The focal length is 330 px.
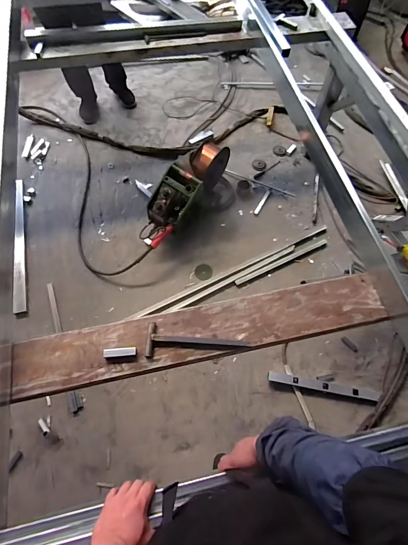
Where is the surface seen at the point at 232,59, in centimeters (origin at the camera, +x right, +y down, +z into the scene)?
(21.0, -159.5, 246.5)

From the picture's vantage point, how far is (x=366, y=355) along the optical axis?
1518 millimetres

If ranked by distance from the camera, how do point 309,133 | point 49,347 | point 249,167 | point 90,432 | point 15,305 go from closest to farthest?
point 49,347 → point 309,133 → point 90,432 → point 15,305 → point 249,167

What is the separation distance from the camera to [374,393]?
1432mm

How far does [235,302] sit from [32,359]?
554 mm

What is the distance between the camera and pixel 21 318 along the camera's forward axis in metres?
1.562

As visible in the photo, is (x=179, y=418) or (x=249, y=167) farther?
(x=249, y=167)

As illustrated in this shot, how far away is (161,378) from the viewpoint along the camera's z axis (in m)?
1.465

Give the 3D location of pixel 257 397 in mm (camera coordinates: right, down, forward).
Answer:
(234, 547, 1444)

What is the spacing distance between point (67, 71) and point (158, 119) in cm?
59.6

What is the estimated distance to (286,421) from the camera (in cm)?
62.8

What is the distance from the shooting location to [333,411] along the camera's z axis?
143.3 centimetres

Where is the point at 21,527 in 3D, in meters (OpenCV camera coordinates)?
(-0.361, 0.504, 0.650)

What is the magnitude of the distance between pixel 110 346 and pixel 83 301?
79.2 centimetres

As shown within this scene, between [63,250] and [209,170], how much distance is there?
0.853 m

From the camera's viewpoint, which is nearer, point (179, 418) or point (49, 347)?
point (49, 347)

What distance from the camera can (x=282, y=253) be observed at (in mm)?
1750

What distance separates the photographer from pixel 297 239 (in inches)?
69.73

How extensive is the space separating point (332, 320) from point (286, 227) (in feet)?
3.254

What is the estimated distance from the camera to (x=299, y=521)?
0.343 meters

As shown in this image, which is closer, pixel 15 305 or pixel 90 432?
pixel 90 432

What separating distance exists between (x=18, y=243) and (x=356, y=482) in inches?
69.70

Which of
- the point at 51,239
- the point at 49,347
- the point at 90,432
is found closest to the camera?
the point at 49,347
